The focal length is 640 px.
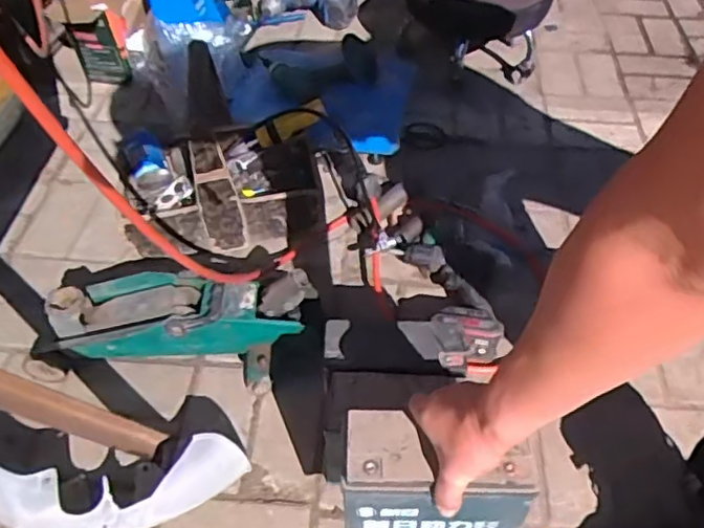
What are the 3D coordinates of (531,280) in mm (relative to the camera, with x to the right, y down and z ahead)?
(301, 27, 1064)

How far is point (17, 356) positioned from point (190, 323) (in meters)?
0.32

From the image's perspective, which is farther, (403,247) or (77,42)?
(77,42)

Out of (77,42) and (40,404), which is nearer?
(40,404)

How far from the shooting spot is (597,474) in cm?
85.3

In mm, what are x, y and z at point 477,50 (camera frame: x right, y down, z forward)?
(294, -500, 1491)

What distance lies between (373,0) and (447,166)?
652mm

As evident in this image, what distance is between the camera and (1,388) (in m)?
0.72

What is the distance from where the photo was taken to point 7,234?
44.30 inches

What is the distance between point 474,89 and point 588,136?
0.27 metres

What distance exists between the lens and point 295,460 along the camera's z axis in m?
0.87

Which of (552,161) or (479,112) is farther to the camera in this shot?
(479,112)

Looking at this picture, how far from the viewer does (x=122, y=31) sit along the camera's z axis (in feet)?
4.35

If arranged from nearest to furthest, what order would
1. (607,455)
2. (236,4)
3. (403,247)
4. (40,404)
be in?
(40,404), (607,455), (403,247), (236,4)

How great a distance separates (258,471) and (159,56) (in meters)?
0.88

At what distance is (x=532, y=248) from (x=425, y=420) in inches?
24.80

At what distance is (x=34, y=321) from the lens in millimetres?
1019

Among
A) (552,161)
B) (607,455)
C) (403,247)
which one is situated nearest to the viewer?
(607,455)

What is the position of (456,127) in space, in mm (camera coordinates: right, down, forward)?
(220, -288, 1338)

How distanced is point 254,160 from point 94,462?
57.2 cm

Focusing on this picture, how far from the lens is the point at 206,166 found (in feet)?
3.18

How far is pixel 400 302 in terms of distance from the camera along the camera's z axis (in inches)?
41.39

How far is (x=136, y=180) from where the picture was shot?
1103mm
